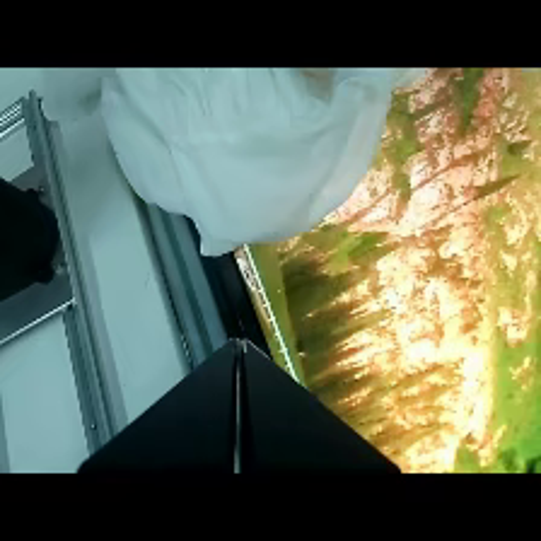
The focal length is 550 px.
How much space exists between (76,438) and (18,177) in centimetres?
33.7

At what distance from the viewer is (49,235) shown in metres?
0.571

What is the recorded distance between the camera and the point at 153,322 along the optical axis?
51.3cm

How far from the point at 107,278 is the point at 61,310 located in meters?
0.056

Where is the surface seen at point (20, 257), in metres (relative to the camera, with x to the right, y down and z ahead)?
(-0.210, -0.042, 0.543)

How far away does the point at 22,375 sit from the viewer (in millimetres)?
559

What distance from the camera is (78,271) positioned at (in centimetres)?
56.9

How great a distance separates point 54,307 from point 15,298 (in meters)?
0.058

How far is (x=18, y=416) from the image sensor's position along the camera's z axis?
0.542 m

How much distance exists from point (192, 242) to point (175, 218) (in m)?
0.042

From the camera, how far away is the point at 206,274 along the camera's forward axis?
0.497m

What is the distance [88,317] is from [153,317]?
0.073 m

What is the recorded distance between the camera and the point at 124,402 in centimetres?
49.5

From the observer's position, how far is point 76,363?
20.91 inches

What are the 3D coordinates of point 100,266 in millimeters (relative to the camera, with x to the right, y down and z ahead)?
(-138, -34, 566)

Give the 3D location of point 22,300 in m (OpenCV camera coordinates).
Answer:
(-0.221, 0.001, 0.577)

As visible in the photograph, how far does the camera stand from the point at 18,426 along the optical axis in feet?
1.765

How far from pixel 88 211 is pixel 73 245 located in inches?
1.66
